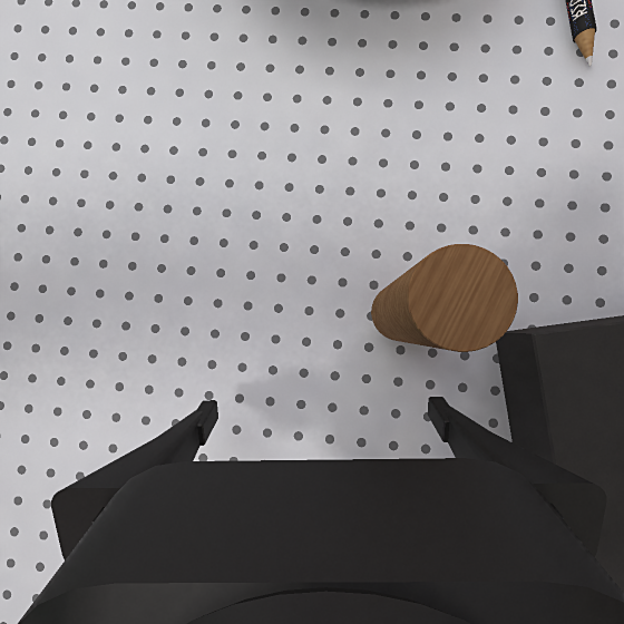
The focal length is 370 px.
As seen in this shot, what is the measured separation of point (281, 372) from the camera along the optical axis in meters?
0.187

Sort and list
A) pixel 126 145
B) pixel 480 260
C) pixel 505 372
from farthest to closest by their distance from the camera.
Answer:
pixel 126 145, pixel 505 372, pixel 480 260

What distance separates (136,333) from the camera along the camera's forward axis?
19.2 centimetres

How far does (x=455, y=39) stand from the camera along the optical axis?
0.191m

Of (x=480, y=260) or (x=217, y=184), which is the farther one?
(x=217, y=184)

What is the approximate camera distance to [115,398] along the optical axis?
0.191m

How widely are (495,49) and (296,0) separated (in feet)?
0.354

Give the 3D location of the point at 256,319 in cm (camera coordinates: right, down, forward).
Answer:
(-2.9, 0.4, 18.9)

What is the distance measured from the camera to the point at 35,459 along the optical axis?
0.629ft

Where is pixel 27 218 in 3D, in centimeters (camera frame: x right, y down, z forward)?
(-15.4, -5.0, 19.8)

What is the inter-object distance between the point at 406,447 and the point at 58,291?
0.653 ft

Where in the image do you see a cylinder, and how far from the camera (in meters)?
(449, 301), 0.098 meters

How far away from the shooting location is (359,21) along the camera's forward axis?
7.63 inches

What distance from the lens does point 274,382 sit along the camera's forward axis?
7.37 inches

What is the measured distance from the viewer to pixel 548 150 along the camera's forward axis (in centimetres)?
18.6

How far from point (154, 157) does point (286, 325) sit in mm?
115

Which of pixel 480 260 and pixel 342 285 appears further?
pixel 342 285

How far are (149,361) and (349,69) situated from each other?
0.609 ft
